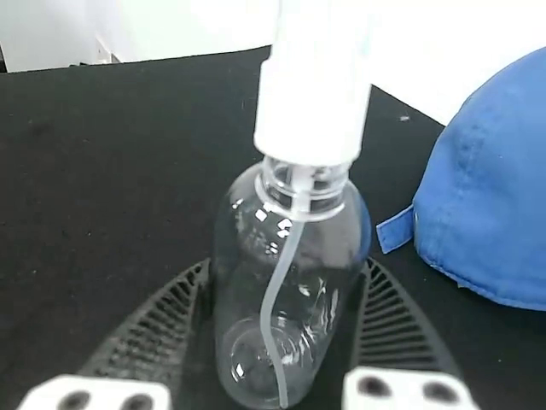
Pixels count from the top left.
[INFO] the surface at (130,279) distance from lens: 18 cm.
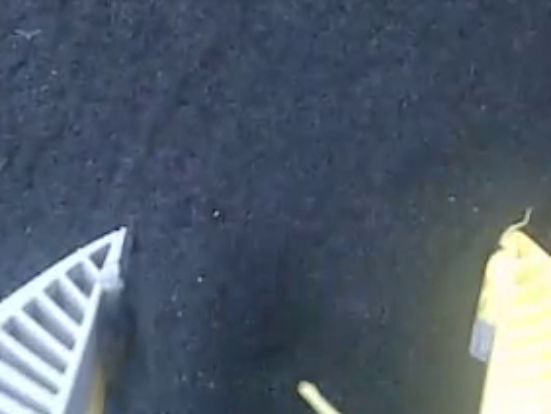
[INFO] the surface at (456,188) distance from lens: 19 cm.
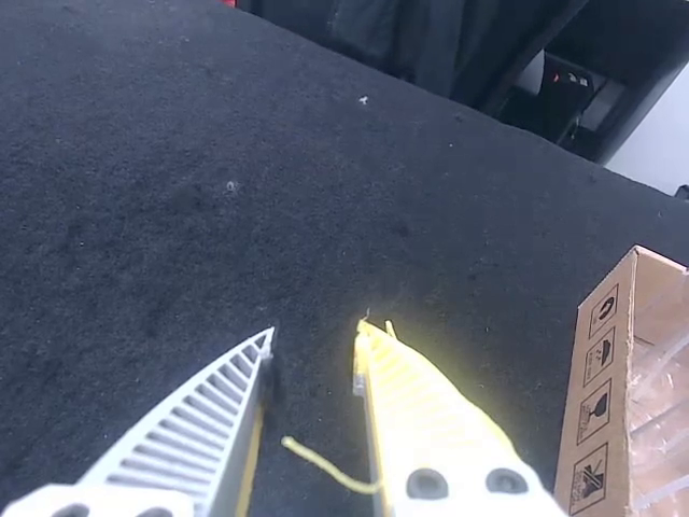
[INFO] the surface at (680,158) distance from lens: 159 cm.
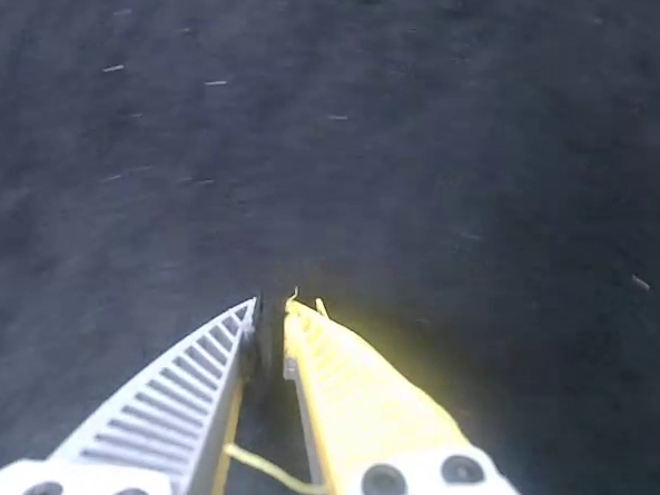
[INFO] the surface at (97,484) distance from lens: 7 cm.
